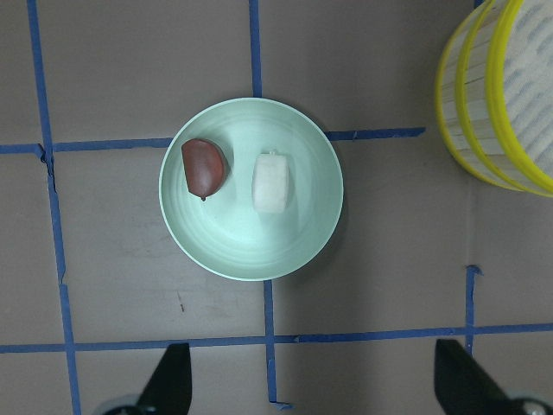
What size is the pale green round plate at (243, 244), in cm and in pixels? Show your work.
Real size: about 19.9 cm
Opposite edges: (159, 189), (342, 189)
Size in the image = 342 - 159 = 183 px
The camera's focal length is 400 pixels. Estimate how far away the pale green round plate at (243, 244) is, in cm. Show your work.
Distance from the camera = focal length * real size / size in the image = 400 * 19.9 / 183 = 43.5 cm
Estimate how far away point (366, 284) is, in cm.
47.7
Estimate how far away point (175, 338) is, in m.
0.485
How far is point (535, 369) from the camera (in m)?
0.493
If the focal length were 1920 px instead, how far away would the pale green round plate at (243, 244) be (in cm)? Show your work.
Distance from the camera = focal length * real size / size in the image = 1920 * 19.9 / 183 = 208.8 cm
